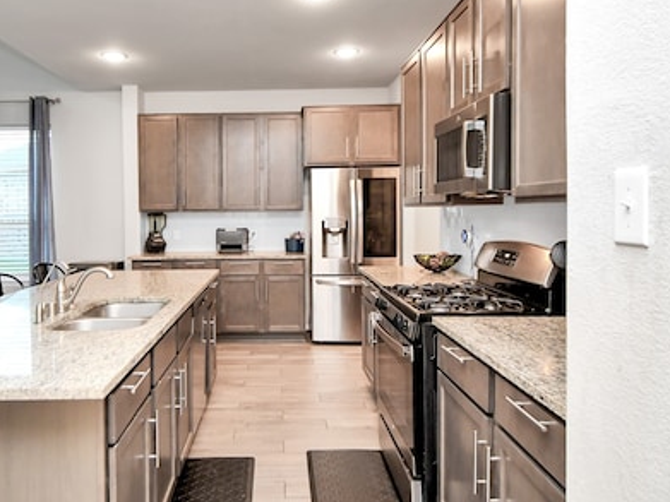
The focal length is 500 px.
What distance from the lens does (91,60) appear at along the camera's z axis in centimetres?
408

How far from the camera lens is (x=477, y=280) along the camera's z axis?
305 centimetres

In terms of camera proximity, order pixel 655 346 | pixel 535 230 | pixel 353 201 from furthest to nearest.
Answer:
pixel 353 201, pixel 535 230, pixel 655 346

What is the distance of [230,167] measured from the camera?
5.18 meters

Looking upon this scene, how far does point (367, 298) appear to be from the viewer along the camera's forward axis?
11.2 ft

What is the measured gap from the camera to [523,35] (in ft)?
6.02

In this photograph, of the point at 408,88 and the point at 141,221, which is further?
the point at 141,221

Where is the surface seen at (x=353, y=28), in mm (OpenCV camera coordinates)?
(129, -1641, 3593)

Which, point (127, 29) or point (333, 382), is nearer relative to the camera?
point (127, 29)

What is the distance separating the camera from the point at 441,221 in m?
4.15

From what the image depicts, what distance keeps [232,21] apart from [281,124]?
192cm

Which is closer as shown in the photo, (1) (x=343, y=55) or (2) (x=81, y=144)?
(1) (x=343, y=55)

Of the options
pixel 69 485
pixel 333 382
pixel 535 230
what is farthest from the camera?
pixel 333 382

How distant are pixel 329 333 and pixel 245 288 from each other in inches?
37.5

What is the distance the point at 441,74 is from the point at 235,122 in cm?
296

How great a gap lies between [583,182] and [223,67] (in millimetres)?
4099

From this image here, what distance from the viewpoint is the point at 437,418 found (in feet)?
6.90

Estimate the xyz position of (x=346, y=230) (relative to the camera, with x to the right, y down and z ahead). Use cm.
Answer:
(10, -22, 502)

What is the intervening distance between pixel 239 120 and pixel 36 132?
7.18 feet

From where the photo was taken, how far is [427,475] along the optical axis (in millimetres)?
2208

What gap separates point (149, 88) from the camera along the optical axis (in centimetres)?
509

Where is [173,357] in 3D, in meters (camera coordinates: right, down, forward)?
(-0.75, 0.48, 2.27)

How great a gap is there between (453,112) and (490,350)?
1357 mm
